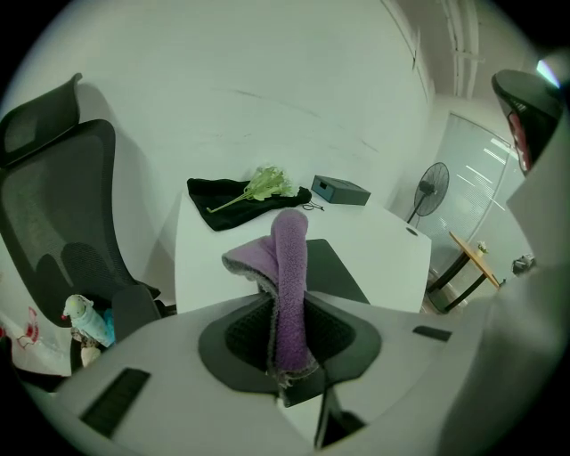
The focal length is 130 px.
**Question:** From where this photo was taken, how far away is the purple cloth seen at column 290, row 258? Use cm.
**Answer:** roughly 10.5cm

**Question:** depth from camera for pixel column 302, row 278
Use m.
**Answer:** roughly 0.101m

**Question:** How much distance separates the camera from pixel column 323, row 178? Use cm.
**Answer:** roughly 54.5cm

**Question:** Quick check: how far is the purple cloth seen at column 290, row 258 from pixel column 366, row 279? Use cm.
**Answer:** roughly 20.2cm

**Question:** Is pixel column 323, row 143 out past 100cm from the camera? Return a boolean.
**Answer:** false

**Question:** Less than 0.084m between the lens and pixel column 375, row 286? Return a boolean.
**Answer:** false

